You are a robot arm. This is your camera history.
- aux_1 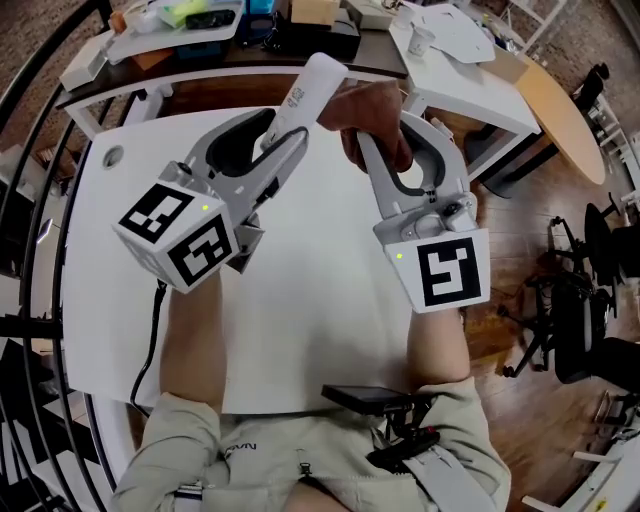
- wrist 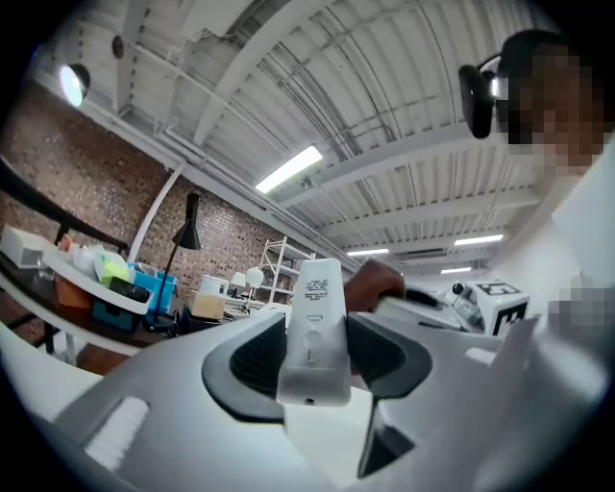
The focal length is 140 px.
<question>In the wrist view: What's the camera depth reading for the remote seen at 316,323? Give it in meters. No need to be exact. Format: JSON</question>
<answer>{"estimate_m": 0.1}</answer>
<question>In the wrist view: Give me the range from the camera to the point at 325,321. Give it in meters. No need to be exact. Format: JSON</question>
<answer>{"estimate_m": 0.1}</answer>
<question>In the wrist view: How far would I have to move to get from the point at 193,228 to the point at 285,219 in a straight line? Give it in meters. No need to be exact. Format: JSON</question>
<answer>{"estimate_m": 2.8}</answer>
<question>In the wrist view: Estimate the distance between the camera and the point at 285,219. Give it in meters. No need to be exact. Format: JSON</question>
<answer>{"estimate_m": 3.2}</answer>
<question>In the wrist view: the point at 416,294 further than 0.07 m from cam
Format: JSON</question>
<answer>{"estimate": true}</answer>
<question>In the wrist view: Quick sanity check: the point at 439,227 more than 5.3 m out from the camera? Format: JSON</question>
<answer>{"estimate": false}</answer>
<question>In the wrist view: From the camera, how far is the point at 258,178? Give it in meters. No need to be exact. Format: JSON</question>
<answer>{"estimate_m": 2.7}</answer>
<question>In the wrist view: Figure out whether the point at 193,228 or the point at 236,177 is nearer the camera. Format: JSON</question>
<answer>{"estimate": "point at 193,228"}</answer>
